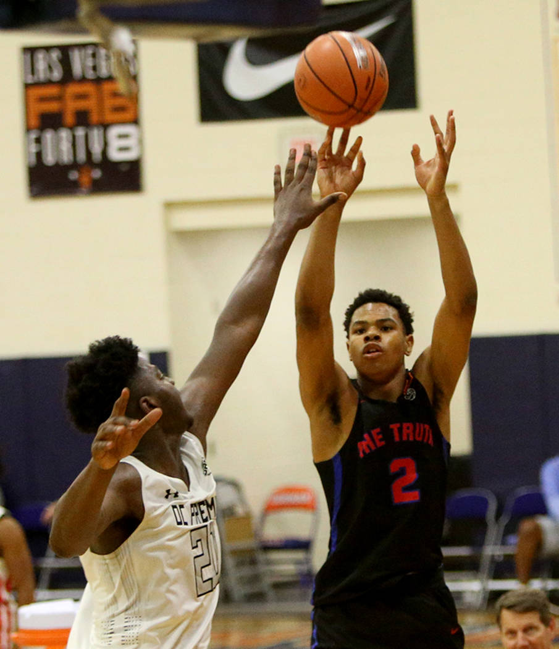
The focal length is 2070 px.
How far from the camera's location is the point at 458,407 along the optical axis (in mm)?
21766

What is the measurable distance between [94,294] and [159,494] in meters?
16.0

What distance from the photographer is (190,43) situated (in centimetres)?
2147

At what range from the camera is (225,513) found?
20609 millimetres

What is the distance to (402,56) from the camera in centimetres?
2067

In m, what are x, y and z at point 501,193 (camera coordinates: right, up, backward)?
(2.20, 1.29, -20.47)

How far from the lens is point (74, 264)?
21969mm

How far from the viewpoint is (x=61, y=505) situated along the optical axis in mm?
5375

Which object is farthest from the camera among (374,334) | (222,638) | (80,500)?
(222,638)

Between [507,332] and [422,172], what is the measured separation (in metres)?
12.1

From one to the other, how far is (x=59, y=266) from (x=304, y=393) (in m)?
14.2

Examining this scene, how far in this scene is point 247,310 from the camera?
7.43 metres

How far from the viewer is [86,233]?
22.0m

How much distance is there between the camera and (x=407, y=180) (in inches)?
822

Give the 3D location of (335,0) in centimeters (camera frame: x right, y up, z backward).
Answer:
(57, 331, -2112)

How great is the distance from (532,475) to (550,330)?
1426mm

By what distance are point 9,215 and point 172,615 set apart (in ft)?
54.5

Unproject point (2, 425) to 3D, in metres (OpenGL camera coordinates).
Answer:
(-2.93, -1.07, -21.92)

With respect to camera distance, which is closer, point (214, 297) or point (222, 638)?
point (222, 638)

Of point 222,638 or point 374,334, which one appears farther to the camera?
point 222,638

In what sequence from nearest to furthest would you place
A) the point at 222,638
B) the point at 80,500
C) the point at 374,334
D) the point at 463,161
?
the point at 80,500 < the point at 374,334 < the point at 222,638 < the point at 463,161

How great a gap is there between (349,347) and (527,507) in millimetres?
11467

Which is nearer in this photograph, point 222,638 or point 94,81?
point 222,638
